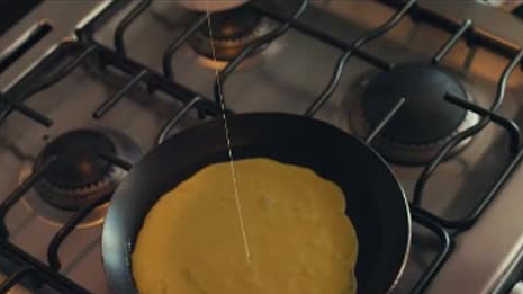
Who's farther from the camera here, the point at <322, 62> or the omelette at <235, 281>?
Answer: point at <322, 62>
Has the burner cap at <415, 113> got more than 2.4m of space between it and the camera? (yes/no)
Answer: no
